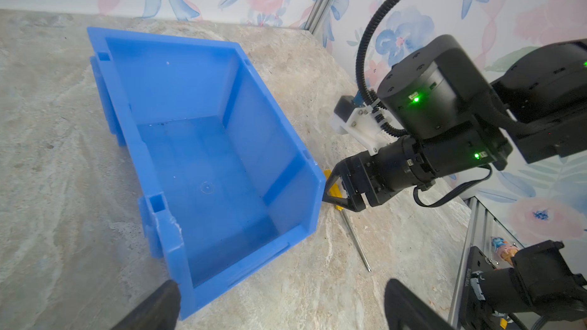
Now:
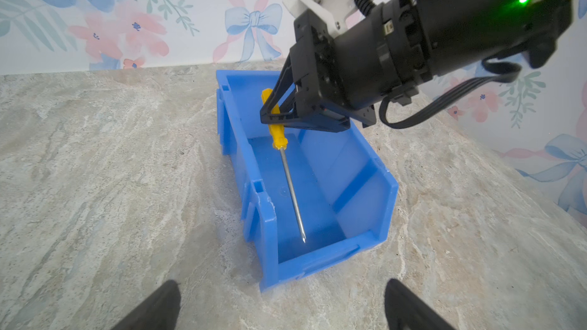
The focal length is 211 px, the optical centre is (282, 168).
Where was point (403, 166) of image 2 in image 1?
[330, 148]
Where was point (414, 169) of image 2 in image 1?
[339, 150]
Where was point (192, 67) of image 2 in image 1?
[62, 17]
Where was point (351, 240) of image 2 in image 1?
[282, 237]
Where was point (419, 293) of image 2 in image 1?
[343, 271]
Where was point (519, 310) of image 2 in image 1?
[414, 265]
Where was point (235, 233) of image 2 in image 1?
[142, 248]
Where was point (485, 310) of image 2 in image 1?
[392, 272]
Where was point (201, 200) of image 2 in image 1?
[88, 212]
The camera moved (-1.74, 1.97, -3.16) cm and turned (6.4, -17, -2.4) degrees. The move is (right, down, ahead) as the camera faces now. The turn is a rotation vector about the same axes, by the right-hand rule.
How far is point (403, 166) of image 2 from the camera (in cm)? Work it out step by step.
In image 1: (330, 148)
Lens distortion: small
Without the rotation = (330, 148) rotated by (-6.4, 17, 2.4) degrees = (403, 174)
Disparity in y = 174 - 166 = 8 px, too small to triangulate
Estimated depth ≈ 41.4 cm
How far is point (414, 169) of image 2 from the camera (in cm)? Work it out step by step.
In image 1: (339, 150)
Lens distortion: small
Without the rotation = (339, 150) rotated by (-6.4, 17, 2.4) degrees = (415, 177)
Disparity in y = 177 - 169 = 8 px, too small to triangulate
Estimated depth ≈ 41.8 cm
